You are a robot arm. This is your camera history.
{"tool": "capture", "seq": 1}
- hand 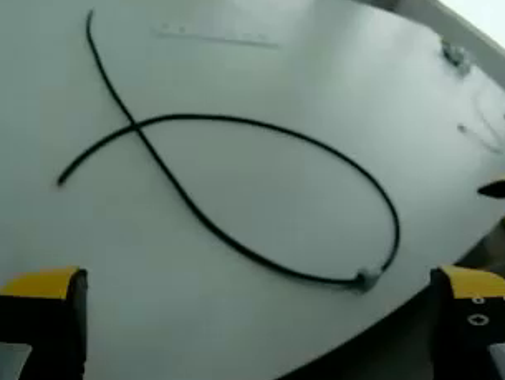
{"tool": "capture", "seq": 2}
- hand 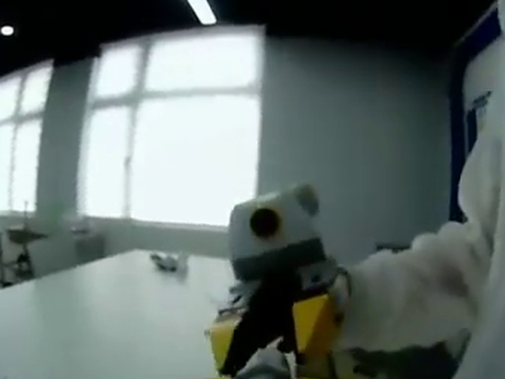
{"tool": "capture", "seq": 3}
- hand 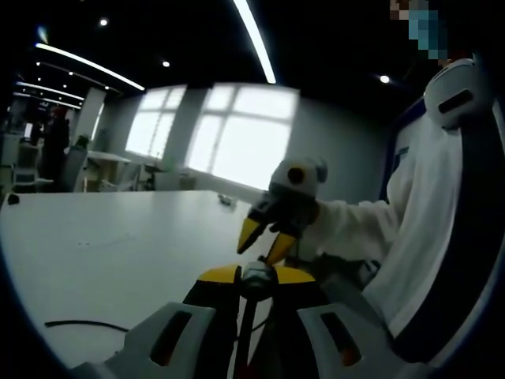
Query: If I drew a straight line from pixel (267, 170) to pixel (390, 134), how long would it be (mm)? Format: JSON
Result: {"result_mm": 2101}
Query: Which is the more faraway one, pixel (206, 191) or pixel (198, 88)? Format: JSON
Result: {"result": "pixel (198, 88)"}
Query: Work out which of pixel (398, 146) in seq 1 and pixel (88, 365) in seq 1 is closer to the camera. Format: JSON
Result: {"result": "pixel (88, 365) in seq 1"}
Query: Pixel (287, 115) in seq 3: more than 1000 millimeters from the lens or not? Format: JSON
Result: {"result": true}
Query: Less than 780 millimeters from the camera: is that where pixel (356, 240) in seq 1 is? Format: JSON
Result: {"result": true}
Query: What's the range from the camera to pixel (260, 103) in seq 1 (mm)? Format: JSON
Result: {"result_mm": 546}
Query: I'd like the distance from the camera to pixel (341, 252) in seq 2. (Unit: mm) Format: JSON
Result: {"result_mm": 2350}
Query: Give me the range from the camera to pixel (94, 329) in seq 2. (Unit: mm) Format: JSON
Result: {"result_mm": 786}
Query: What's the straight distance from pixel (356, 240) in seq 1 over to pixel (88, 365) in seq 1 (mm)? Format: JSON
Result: {"result_mm": 327}
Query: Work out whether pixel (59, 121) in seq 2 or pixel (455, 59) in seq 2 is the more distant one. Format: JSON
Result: {"result": "pixel (59, 121) in seq 2"}
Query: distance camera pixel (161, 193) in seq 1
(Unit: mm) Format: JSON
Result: {"result_mm": 363}
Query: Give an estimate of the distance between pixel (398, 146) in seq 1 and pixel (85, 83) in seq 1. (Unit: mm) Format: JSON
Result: {"result_mm": 545}
